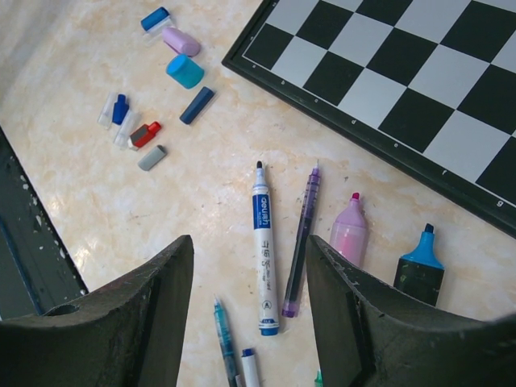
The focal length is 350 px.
sideways offset of the chessboard near column 454, row 82 from fingertips: 13.4 centimetres to the right.
sideways alignment to the blue-and-white pen near column 269, row 322: 1.2 centimetres to the right.
Euclidean distance to the purple pen near column 290, row 305 from fingertips: 13.1 centimetres.
the blue highlighter near column 418, row 277 offset left or right: 10.5 centimetres to the right.
